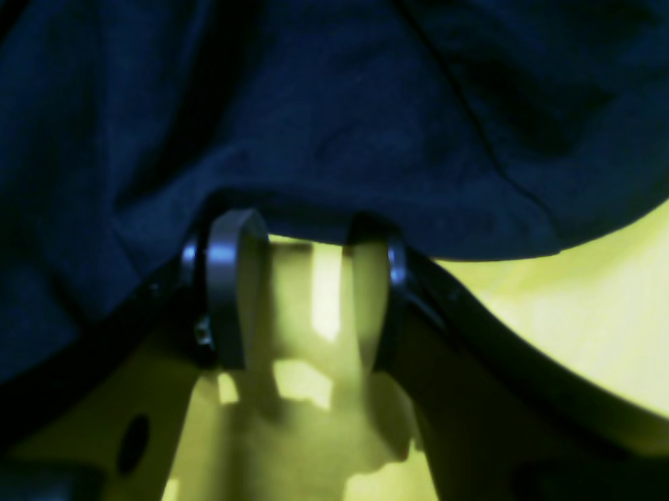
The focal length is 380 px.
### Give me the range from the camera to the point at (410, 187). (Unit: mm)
Approximately 132mm.

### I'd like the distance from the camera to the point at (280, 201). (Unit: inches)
Approximately 4.7in.

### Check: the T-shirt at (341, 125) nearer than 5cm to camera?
No.

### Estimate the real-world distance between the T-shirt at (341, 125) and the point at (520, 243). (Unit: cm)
Approximately 7.4cm.

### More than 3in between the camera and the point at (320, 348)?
Yes.

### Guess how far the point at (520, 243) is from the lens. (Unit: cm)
Approximately 13.8cm.

